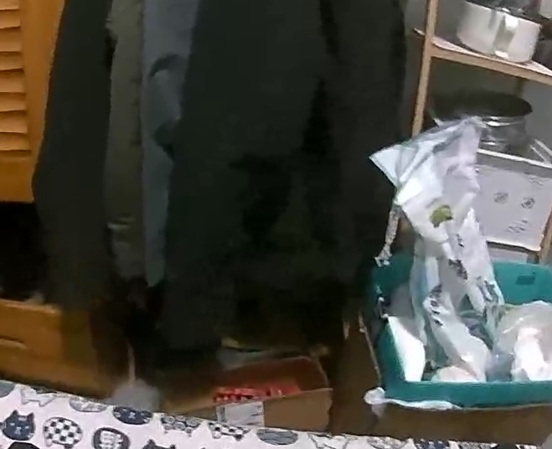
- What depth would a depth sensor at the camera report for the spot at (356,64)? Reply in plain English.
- The distance between the lens and the spot at (356,64) is 62.0 centimetres.
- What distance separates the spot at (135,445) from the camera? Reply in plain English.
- The spot at (135,445) has a depth from the camera of 44.3 centimetres.
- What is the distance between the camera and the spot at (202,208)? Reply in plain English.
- The range from the camera to the spot at (202,208) is 58.7 centimetres.
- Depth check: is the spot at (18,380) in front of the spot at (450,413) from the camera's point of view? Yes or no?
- no
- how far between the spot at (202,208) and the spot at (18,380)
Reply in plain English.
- The distance from the spot at (202,208) to the spot at (18,380) is 63.2 centimetres.
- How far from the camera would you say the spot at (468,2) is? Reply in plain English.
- The spot at (468,2) lies at roughly 79.8 centimetres from the camera.
